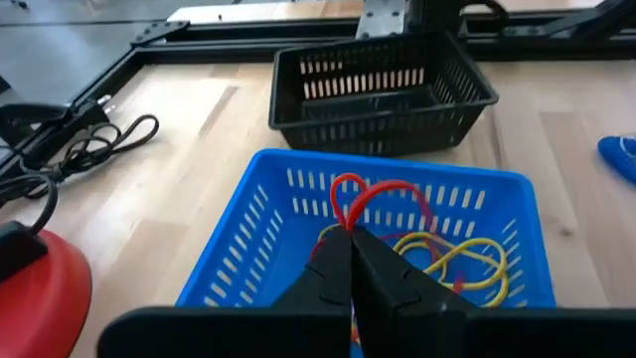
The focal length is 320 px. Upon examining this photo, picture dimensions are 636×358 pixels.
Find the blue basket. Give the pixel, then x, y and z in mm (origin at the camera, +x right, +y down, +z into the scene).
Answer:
(249, 234), at (-41, 30, 185)

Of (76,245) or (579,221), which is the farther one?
(76,245)

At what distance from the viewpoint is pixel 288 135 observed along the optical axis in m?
0.225

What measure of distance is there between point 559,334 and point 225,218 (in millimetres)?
153

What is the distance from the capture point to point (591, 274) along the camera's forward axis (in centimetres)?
18.2

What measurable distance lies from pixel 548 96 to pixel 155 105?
39.4cm

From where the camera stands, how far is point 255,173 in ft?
0.626

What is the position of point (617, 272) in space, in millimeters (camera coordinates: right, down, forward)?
(169, 52, 181)

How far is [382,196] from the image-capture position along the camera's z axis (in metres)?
0.196

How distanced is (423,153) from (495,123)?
0.072 m

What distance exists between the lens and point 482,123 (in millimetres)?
274

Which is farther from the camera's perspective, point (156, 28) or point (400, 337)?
point (156, 28)

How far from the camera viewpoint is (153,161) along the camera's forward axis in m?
0.294

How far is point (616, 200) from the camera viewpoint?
21.1 centimetres

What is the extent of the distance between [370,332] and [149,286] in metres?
0.186

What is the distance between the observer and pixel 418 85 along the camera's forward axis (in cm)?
31.2

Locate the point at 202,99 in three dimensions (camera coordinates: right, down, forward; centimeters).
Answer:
(-13.0, -9.0, 35.1)

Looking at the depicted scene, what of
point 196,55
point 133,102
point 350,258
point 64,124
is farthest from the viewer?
point 196,55

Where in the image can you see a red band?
(370, 194)
